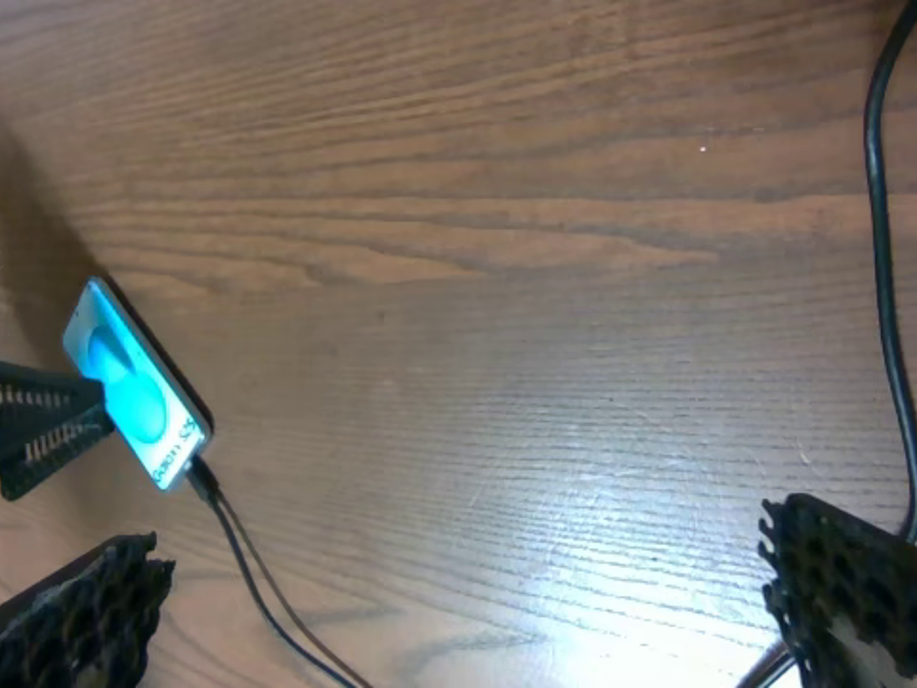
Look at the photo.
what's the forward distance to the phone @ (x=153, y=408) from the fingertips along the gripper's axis 27.6 cm more.
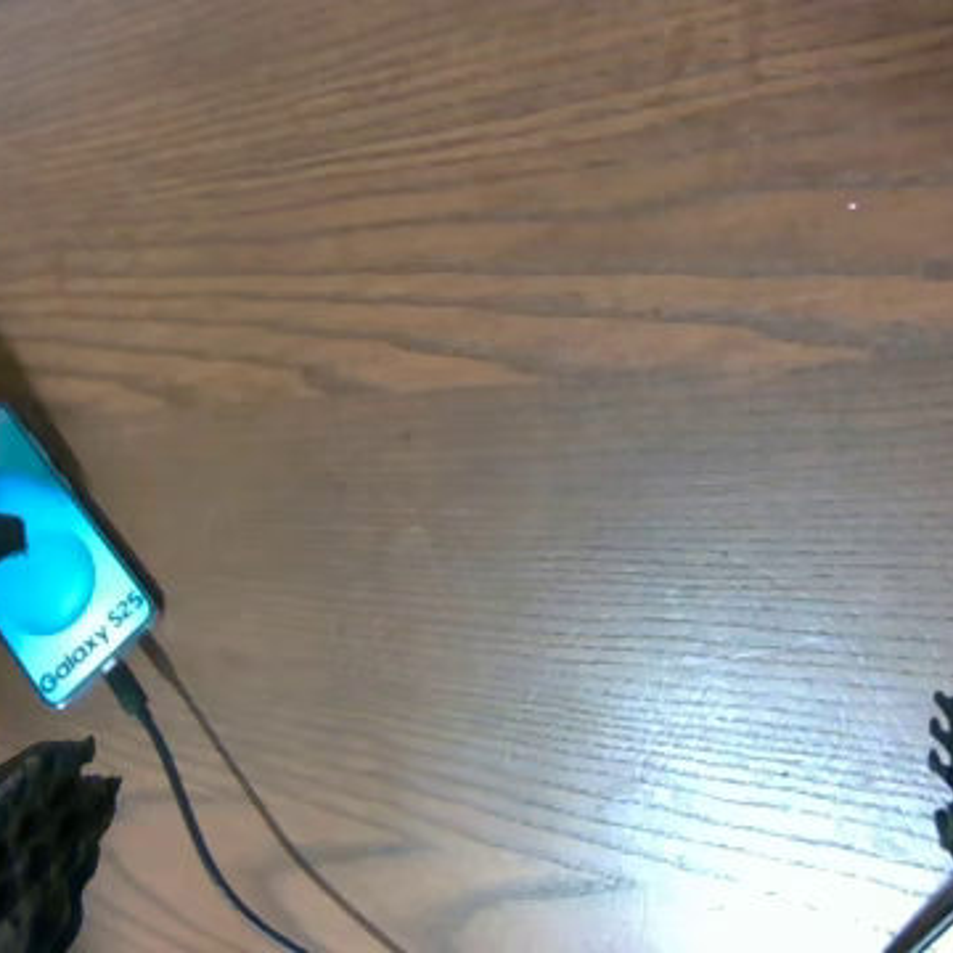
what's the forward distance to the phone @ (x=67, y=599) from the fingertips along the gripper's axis 25.9 cm more.
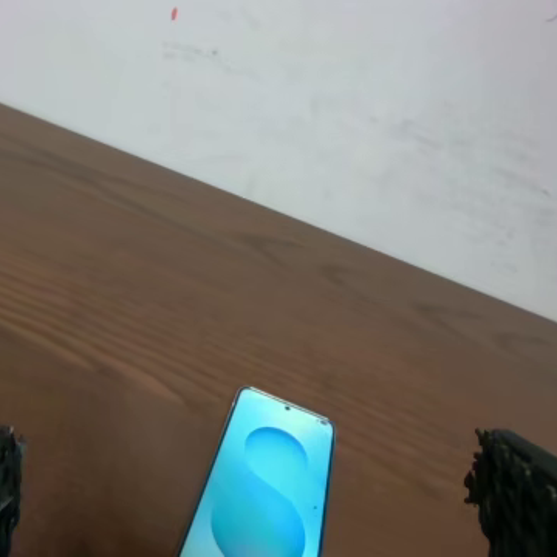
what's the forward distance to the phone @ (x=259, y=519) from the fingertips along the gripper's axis 11.0 cm more.
